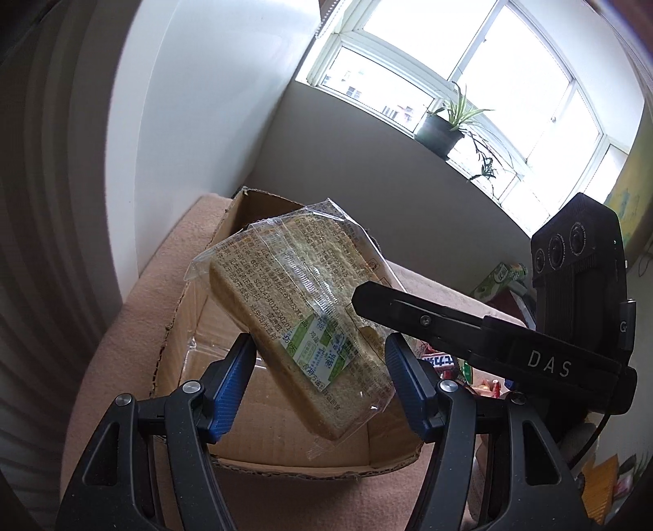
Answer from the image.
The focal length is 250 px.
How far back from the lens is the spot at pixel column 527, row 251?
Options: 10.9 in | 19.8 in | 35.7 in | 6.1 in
35.7 in
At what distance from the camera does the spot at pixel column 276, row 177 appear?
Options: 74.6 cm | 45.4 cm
74.6 cm
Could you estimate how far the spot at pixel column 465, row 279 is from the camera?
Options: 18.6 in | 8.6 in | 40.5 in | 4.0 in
40.5 in
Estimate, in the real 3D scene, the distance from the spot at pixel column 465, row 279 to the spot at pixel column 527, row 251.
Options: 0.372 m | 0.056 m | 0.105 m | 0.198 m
0.372 m
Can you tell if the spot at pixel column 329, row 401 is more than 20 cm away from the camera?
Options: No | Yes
No
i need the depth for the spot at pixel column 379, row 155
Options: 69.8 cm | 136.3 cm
69.8 cm
